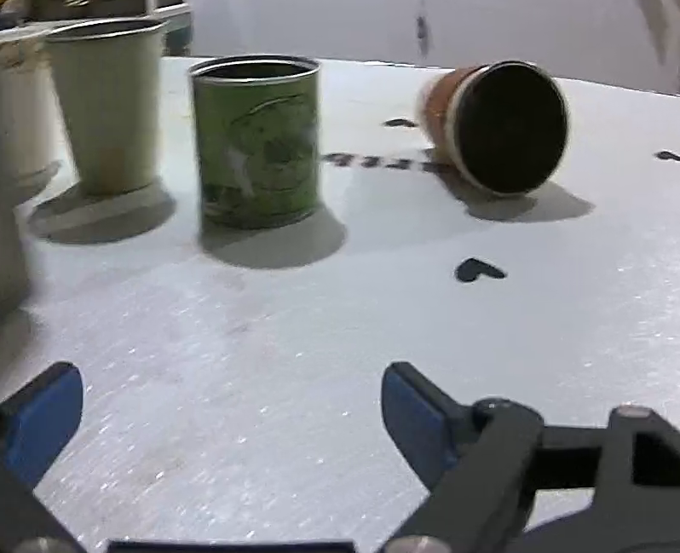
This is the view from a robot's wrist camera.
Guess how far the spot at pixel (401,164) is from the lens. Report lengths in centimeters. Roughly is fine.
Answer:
Roughly 43 cm from the viewpoint.
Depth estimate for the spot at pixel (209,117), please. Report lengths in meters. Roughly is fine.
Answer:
Close to 0.32 m.
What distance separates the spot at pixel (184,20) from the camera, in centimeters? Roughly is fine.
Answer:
The spot at pixel (184,20) sits about 133 cm away.
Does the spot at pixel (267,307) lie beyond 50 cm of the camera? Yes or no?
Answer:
no
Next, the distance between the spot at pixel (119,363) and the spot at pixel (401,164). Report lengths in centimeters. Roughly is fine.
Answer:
The distance is about 26 cm.
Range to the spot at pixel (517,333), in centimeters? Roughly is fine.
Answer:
Somewhere near 26 cm.
